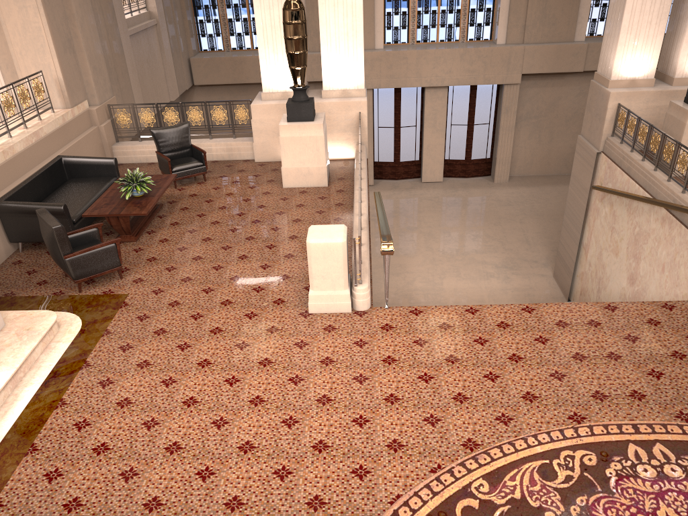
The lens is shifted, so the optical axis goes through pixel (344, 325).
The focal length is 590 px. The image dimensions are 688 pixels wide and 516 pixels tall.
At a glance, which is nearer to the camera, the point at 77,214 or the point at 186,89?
the point at 77,214

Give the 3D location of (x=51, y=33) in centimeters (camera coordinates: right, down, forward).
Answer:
(-444, -443, 897)

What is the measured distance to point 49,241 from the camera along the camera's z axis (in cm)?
633

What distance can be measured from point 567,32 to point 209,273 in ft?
43.4

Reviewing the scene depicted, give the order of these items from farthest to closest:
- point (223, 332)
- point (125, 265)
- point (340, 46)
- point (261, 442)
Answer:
1. point (340, 46)
2. point (125, 265)
3. point (223, 332)
4. point (261, 442)

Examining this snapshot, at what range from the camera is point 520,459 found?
4336 mm

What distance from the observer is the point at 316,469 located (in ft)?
14.2

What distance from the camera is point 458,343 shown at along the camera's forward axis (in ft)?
18.3

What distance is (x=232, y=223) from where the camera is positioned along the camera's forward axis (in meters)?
8.14

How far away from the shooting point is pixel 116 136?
417 inches

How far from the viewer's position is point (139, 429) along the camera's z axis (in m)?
4.75

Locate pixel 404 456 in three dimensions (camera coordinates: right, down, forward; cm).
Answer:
(45, 97, 439)

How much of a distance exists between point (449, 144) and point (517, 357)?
43.5 feet

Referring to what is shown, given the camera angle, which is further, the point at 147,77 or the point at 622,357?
the point at 147,77

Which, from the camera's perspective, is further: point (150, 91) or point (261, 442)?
point (150, 91)

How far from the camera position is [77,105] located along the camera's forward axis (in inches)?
382

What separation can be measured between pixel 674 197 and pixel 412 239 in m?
7.13

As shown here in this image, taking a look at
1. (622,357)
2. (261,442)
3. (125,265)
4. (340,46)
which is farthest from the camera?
(340,46)

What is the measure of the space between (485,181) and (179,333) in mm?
13699

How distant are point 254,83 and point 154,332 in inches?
499

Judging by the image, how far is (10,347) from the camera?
5.54 meters

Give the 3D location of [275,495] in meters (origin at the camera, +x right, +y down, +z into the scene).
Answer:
(-0.48, 1.18, 4.13)

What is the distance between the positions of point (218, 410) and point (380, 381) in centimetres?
140
